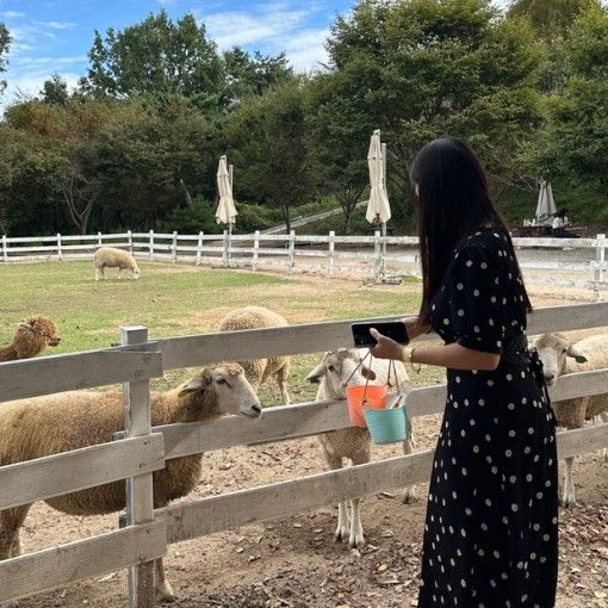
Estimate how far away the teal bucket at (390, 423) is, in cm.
337.9
